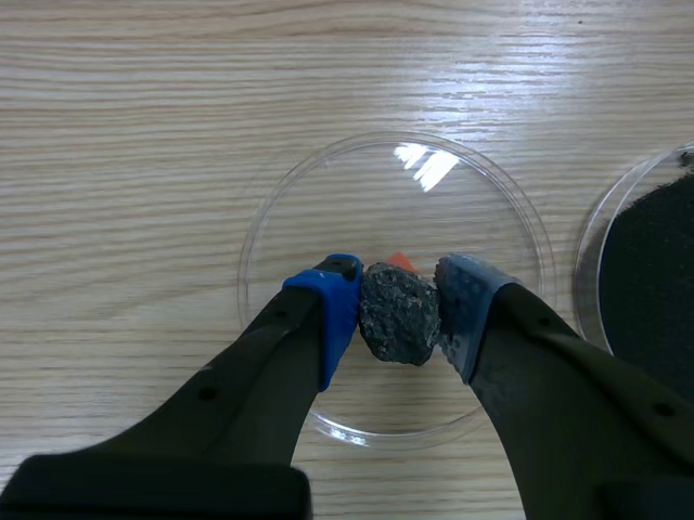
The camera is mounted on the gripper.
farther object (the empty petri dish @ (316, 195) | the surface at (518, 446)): empty petri dish @ (316, 195)
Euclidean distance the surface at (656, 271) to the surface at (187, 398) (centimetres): 14.0
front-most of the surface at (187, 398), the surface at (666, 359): surface at (187, 398)
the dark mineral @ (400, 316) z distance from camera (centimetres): 12.9
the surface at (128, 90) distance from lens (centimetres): 12.9
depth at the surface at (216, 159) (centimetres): 13.0
